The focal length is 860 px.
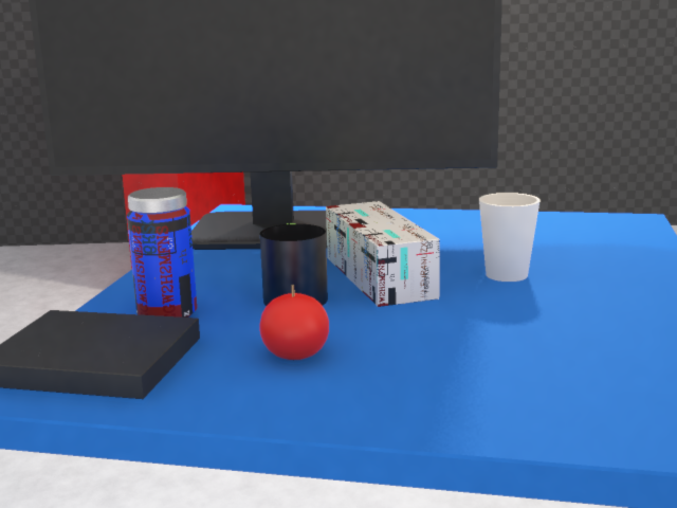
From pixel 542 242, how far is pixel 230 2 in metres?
0.505

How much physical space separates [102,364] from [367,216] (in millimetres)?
386

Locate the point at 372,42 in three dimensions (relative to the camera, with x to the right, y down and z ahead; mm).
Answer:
(44, -272, 1113)

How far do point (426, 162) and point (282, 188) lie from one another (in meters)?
0.199

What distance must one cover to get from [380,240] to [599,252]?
323 mm

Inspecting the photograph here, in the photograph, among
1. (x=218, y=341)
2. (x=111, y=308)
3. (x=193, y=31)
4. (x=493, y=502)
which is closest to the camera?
(x=218, y=341)

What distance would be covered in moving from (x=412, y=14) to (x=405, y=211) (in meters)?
0.307

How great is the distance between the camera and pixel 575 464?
59.8 centimetres

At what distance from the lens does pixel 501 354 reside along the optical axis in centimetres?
78.0

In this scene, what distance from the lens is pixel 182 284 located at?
33.97 inches

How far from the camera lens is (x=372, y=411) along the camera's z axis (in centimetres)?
67.9

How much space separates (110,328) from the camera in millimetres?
801

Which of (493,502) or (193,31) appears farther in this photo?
(493,502)

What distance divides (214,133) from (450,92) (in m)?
0.317

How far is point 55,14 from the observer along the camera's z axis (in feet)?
3.678

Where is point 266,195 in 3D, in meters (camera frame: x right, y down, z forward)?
(-0.100, -0.081, 1.189)

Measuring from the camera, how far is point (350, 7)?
110.2cm

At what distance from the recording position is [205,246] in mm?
1119

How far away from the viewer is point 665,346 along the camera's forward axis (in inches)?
31.00

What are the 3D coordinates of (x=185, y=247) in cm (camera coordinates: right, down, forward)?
(-15.3, -0.7, 85.9)

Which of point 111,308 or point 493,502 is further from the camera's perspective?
point 493,502

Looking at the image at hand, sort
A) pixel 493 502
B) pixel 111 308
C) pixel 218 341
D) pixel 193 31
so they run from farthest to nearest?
pixel 493 502 → pixel 193 31 → pixel 111 308 → pixel 218 341
